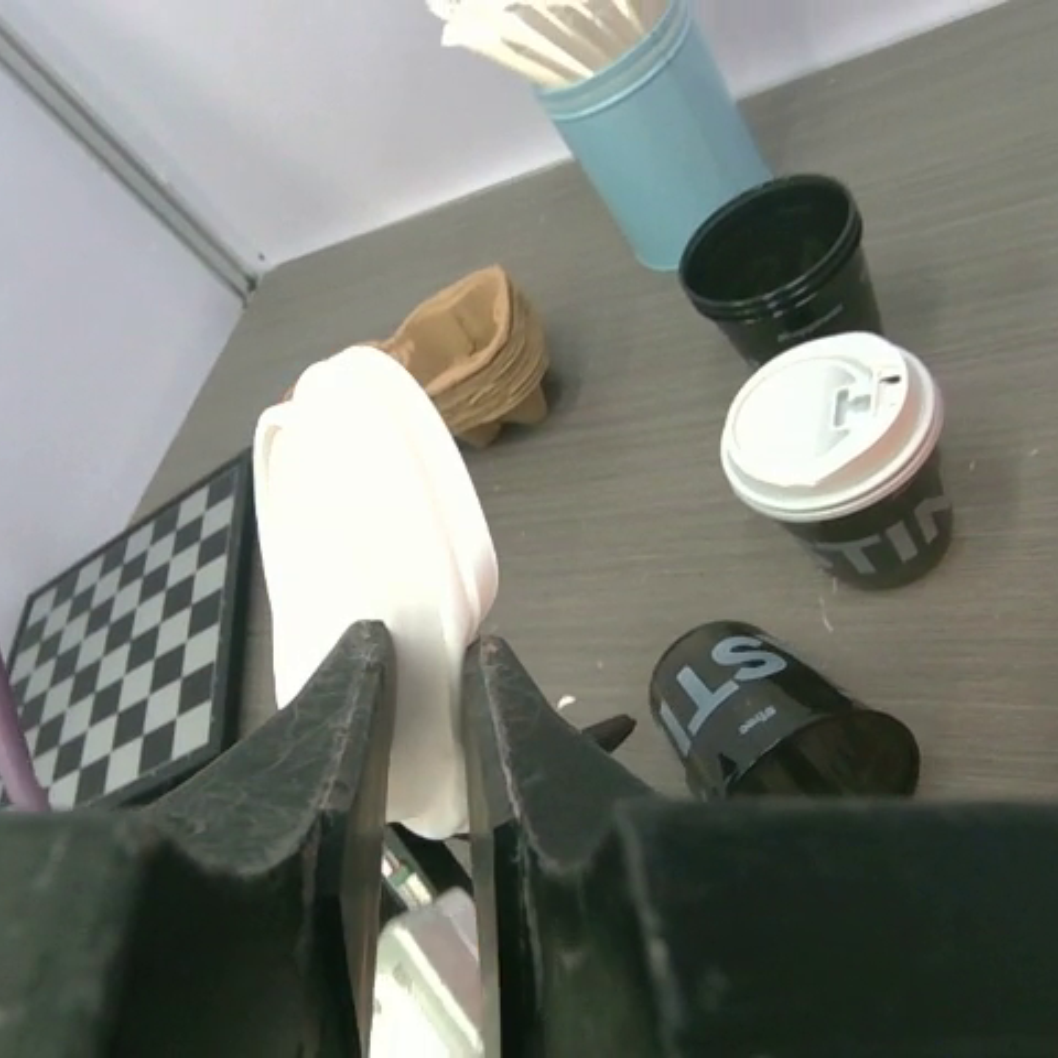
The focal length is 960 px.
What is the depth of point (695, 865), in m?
0.03
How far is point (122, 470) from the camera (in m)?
1.06
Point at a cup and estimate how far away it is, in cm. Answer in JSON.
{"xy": [772, 737], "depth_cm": 34.7}
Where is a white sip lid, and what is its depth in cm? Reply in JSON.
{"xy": [838, 408], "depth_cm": 39.0}
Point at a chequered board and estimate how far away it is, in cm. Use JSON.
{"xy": [124, 651], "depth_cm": 79.2}
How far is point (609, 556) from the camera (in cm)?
56.1
